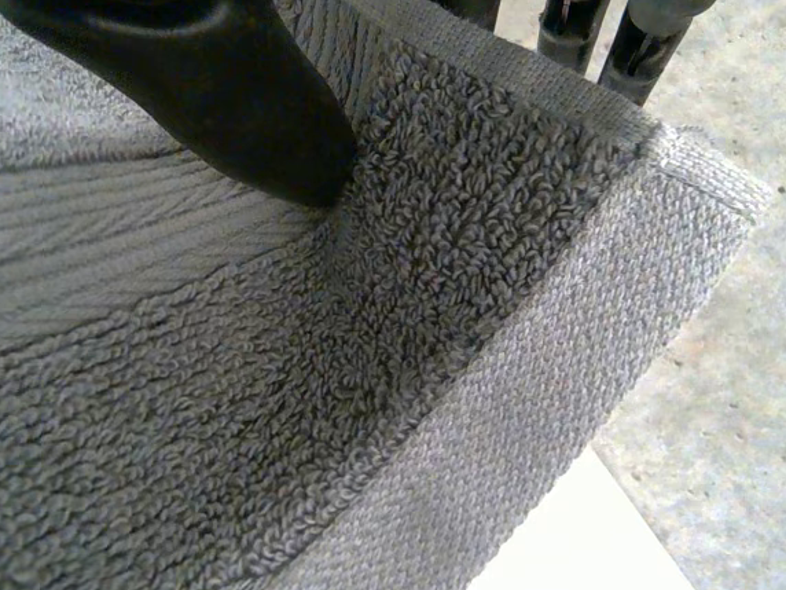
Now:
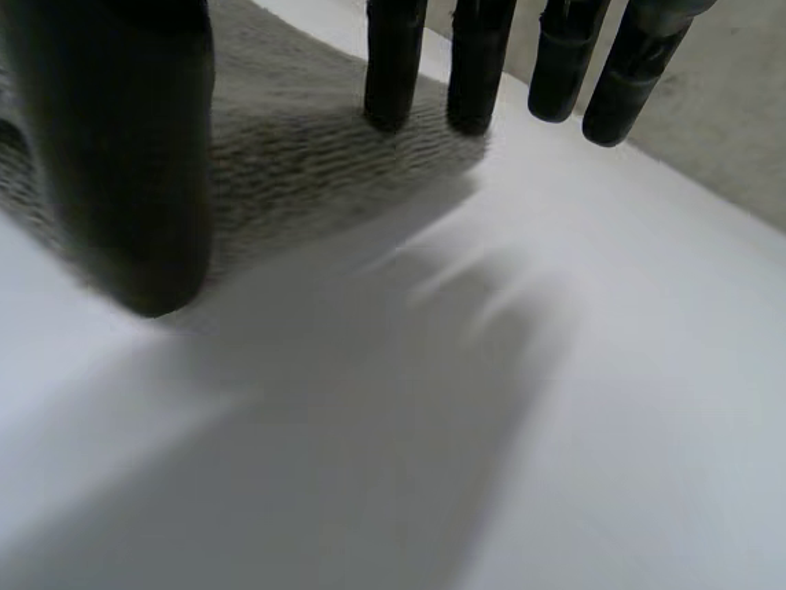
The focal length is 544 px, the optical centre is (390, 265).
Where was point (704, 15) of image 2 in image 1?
[563, 94]
